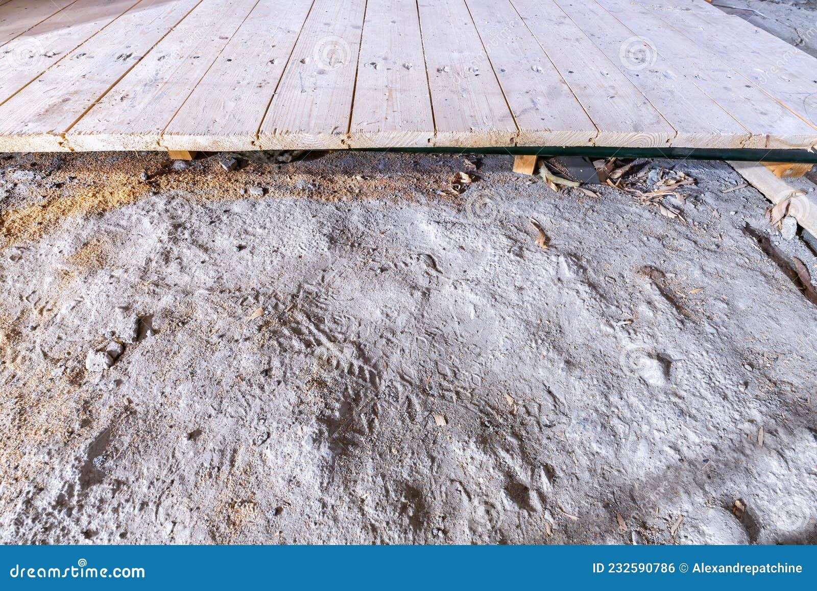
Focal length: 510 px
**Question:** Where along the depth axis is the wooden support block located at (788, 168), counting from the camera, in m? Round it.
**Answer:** 0.87 metres

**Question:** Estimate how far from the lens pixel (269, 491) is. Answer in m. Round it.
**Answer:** 0.55 metres

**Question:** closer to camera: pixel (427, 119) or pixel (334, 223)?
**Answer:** pixel (427, 119)

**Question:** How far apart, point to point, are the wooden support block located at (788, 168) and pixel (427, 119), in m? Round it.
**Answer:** 0.65 metres

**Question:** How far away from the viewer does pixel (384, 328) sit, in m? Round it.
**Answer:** 0.68 metres

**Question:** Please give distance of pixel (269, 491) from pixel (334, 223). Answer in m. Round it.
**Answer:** 0.42 metres

